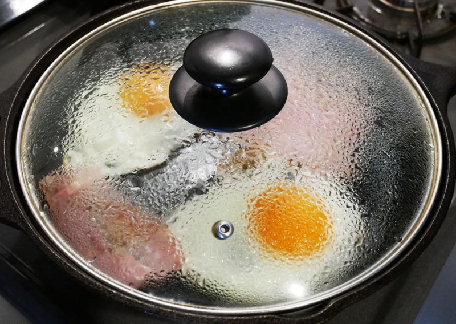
The camera's distance to the black lid knob @ (x=227, y=82) comes out to 369 mm.
Measured from the camera, the spot at pixel (x=225, y=69) is 368 mm away.
The camera sees the fried egg @ (x=265, y=237) at a depth of 386 mm.
The depth of the pink raw bacon @ (x=109, y=229) is 385 mm.
The camera is separated from the orange egg yolk @ (x=288, y=221) by 390 mm.
The spot at pixel (x=385, y=80) is at a depth of 441 mm.
The z-distance from the camera to the spot at pixel (x=122, y=182) is 395 mm.
